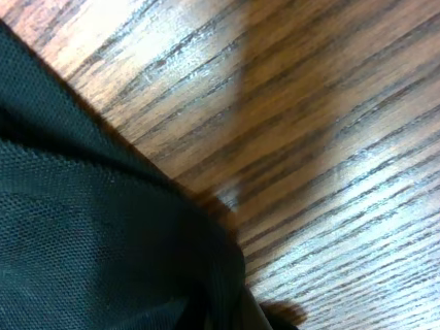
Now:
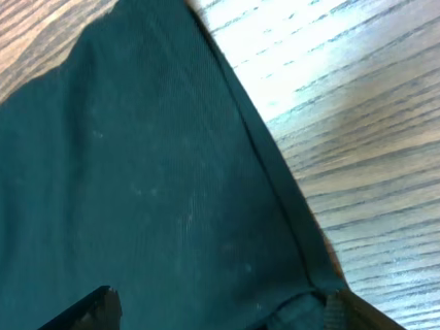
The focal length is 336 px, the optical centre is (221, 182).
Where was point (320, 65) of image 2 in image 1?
out of view
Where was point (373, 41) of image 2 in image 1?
out of view
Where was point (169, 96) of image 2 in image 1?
out of view
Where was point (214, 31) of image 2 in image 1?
out of view
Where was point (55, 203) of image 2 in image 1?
out of view
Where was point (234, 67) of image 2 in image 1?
out of view
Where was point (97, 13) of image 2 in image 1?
out of view
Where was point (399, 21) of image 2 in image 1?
out of view
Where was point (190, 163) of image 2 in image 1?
out of view
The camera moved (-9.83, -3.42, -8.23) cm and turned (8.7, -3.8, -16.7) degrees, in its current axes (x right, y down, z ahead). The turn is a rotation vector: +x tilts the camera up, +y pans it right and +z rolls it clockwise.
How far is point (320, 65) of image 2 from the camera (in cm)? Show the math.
Match in image 1: out of view, so can't triangulate
Estimated depth: about 14.6 cm
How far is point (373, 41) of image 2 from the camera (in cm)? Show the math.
Match in image 1: out of view, so can't triangulate
Estimated depth: about 13.9 cm
